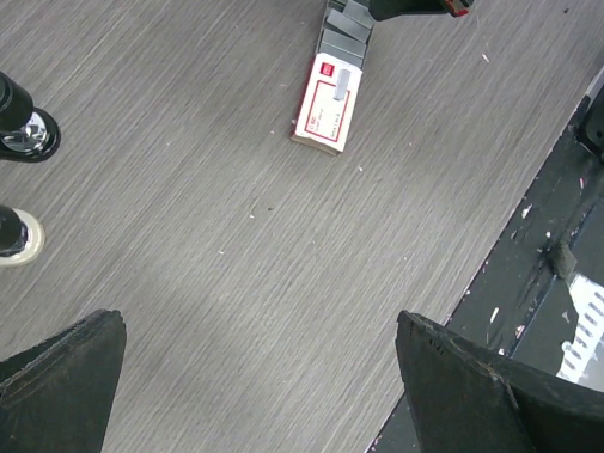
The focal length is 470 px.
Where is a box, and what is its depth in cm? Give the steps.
Location: (322, 128)
Edges: (314, 61), (361, 74)
Apparent size = √((361 − 314)² + (74 − 61)²) = 49 px
Real size ≈ 3.8 cm
Depth = focal length × real size / apparent size = 470 × 3.8 / 49 = 36.4 cm
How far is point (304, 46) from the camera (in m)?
0.363
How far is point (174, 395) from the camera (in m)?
0.318
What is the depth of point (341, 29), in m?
0.361
